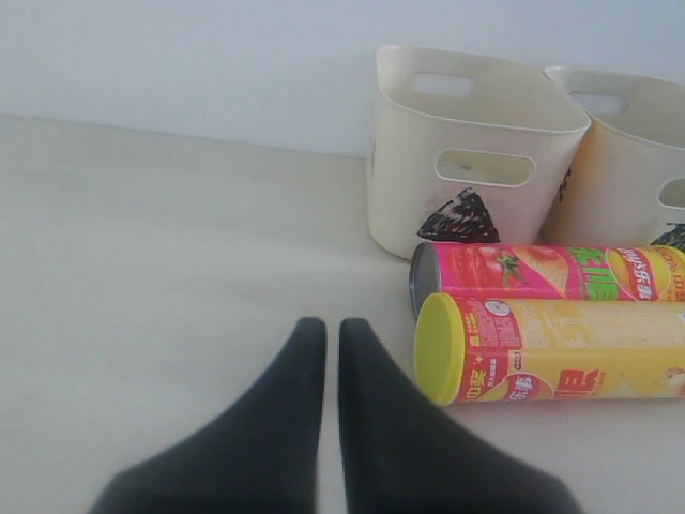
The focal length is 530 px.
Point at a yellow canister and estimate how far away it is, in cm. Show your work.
Location: (482, 348)
Edges: (549, 301), (549, 398)
Size in pixels = 398 − 301 = 97 px
True size ≈ 5.9 cm
Distance = focal length × true size ÷ size in pixels = 530 × 5.9 ÷ 97 = 32.2 cm
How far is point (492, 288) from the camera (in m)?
0.360
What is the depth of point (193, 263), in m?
0.438
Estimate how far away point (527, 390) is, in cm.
31.8
